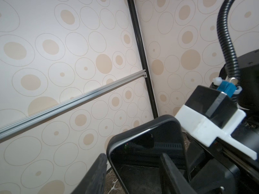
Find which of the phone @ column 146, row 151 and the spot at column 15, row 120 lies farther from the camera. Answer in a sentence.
Ranking the phone @ column 146, row 151 and the spot at column 15, row 120 by depth, the farther comes out as the spot at column 15, row 120.
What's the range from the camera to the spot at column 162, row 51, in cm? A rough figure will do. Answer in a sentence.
The depth at the spot at column 162, row 51 is 71 centimetres.
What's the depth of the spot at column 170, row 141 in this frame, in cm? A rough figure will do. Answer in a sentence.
Relative to the camera, the spot at column 170, row 141 sits at a depth of 10 centimetres.
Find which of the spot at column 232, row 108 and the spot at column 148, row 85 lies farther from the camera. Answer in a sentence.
From the camera's viewpoint, the farther of the spot at column 232, row 108 and the spot at column 148, row 85 is the spot at column 148, row 85.
